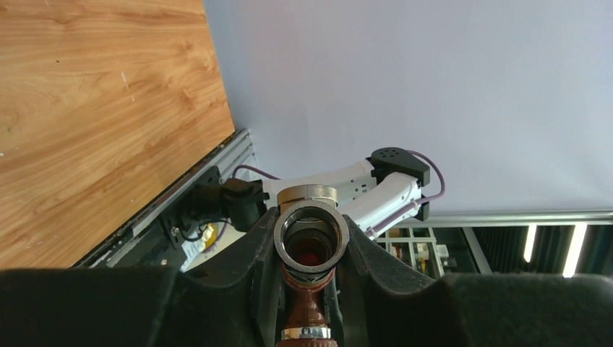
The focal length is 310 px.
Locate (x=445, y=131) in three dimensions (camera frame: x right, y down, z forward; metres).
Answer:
(0.321, -0.107, 0.746)

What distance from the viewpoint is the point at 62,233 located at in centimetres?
34.1

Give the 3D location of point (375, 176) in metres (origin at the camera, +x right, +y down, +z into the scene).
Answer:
(0.109, 0.000, 0.536)

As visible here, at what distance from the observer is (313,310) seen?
0.388 ft

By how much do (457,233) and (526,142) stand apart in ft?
14.81

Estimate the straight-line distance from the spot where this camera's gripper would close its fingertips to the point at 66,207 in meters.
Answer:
0.34

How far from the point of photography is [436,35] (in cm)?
66.1

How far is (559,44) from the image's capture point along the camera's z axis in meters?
0.63

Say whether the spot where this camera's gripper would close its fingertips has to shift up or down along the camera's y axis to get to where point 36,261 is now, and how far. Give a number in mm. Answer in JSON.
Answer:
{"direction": "down", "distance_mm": 68}

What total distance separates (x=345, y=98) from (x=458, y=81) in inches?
10.10

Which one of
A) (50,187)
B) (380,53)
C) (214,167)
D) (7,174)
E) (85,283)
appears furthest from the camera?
(380,53)

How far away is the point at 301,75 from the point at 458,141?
412mm

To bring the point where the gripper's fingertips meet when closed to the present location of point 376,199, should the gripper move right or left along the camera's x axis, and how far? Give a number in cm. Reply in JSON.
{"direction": "right", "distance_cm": 9.5}

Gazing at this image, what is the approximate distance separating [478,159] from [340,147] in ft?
1.12

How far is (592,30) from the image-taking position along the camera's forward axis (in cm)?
60.9

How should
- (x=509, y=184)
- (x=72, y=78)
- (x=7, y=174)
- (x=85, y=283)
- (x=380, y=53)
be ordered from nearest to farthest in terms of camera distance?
(x=85, y=283) < (x=7, y=174) < (x=72, y=78) < (x=380, y=53) < (x=509, y=184)

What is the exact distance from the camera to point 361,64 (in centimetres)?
71.5

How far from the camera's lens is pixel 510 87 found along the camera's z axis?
0.68 metres

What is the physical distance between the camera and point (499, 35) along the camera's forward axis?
2.098 ft

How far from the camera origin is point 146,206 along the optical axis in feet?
1.53

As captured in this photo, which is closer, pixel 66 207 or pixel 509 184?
pixel 66 207

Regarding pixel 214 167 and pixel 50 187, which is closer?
pixel 50 187

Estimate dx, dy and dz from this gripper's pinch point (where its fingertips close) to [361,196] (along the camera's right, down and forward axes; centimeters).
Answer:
(7.4, 1.1, 31.0)

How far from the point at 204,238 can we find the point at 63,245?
26.8 cm

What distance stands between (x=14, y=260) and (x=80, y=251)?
0.217 ft

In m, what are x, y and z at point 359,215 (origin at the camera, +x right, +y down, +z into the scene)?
(0.065, 0.053, 0.426)

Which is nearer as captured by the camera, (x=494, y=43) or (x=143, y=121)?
(x=143, y=121)
